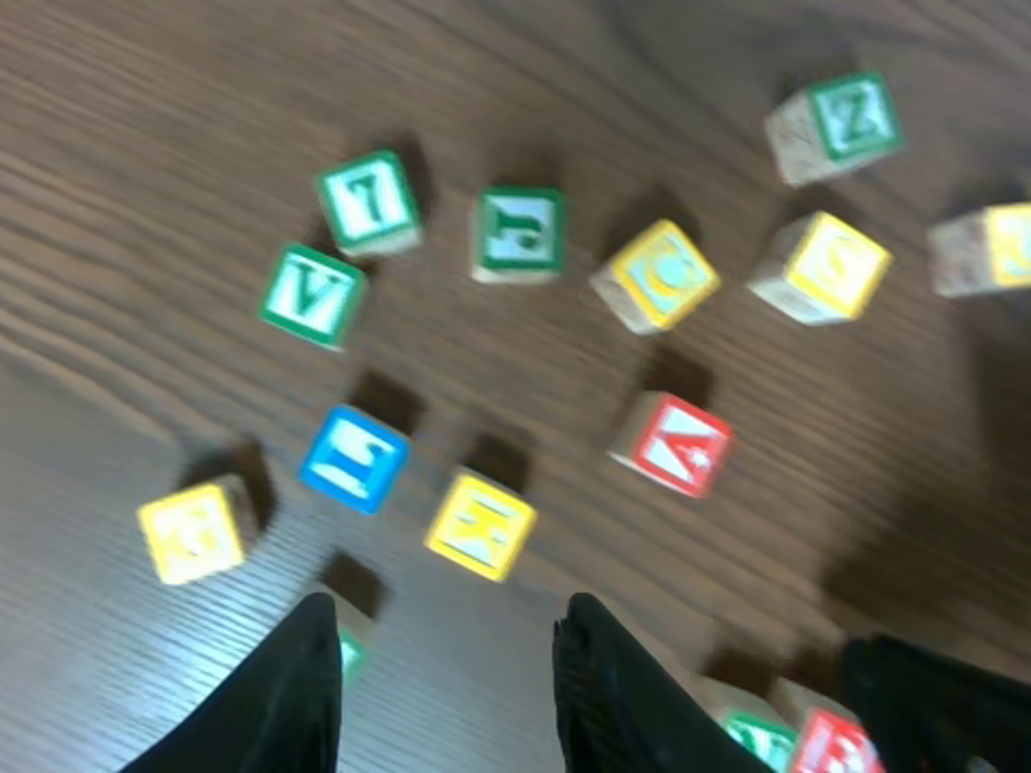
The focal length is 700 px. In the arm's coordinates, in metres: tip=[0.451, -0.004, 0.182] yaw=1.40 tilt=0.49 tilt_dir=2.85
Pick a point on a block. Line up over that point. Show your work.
Block: pixel (656, 280)
Where the gripper would land: (411, 483)
Error right in the picture ≈ 0.088 m
Error up in the picture ≈ 0.078 m
Picture right, in the arm's axes = (cos(yaw), sin(yaw)) = (cos(1.40), sin(1.40)) = (0.170, 0.985)
Picture up, in the arm's axes = (-sin(yaw), cos(yaw)) = (-0.985, 0.170)
Move = error right · picture right + error up · picture up = 0.088 · (0.170, 0.985) + 0.078 · (-0.985, 0.170) = (-0.062, 0.100) m
Goal = tip + move = (0.451, -0.004) + (-0.062, 0.100) = (0.389, 0.096) m
Length of the move = √((-0.062)² + 0.100²) = 0.118 m
Already lined up (within 0.02 m)? 0.118 ≥ 0.02, so no
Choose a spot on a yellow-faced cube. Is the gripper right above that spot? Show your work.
Yellow-faced cube: pixel (484, 524)
Where the gripper would land: (411, 483)
Error right in the picture ≈ 0.026 m
Error up in the picture ≈ -0.012 m
Picture right, in the arm's axes = (cos(yaw), sin(yaw)) = (cos(1.40), sin(1.40)) = (0.170, 0.985)
Picture up, in the arm's axes = (-sin(yaw), cos(yaw)) = (-0.985, 0.170)
Move = error right · picture right + error up · picture up = 0.026 · (0.170, 0.985) + (-0.012) · (-0.985, 0.170) = (0.016, 0.024) m
Goal = tip + move = (0.451, -0.004) + (0.016, 0.024) = (0.467, 0.020) m
Length of the move = √(0.016² + 0.024²) = 0.029 m
Lined up (within 0.02 m)? 0.029 ≥ 0.02, so no
